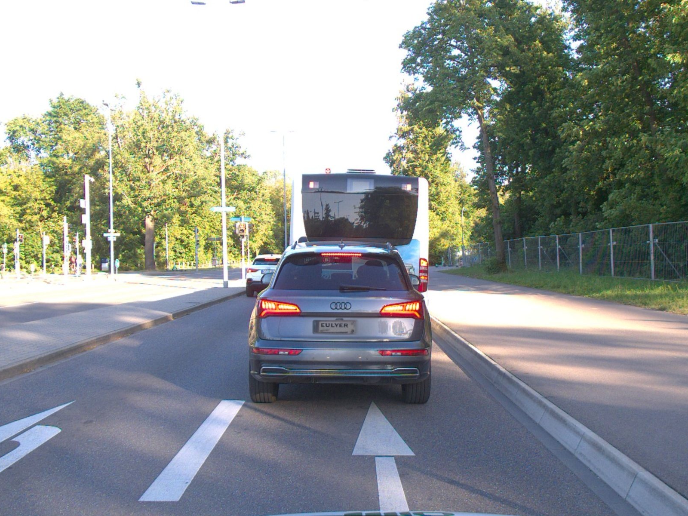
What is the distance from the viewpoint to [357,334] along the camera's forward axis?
6.53 metres

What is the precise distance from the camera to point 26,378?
8.69 metres

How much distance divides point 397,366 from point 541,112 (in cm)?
3470

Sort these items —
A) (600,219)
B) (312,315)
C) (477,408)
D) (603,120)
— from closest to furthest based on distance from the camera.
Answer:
(312,315)
(477,408)
(603,120)
(600,219)

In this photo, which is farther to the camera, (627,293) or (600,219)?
(600,219)

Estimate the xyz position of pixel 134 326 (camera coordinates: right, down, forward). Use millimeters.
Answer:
(-4195, 1308, 14032)

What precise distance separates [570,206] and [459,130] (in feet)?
30.8

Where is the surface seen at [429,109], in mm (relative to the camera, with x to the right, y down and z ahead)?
(4755, -7875, 38428)

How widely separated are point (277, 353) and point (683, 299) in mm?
12373

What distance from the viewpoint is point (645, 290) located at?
19148 mm

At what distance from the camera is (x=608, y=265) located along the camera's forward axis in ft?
95.9

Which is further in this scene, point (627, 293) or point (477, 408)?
point (627, 293)

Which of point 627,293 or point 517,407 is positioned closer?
point 517,407

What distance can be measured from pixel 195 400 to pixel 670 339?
7148mm

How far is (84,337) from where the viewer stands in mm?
11841

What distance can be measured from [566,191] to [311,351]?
31208 millimetres

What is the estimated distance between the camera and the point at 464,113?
40.1 m

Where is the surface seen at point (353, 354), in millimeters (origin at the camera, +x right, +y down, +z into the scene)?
(90, 854, 6475)

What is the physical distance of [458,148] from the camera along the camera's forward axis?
44290 mm

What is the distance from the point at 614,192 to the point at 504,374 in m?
21.8

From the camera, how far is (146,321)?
14.9 m

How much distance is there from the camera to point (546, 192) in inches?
1510

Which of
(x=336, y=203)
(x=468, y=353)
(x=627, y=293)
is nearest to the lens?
(x=468, y=353)
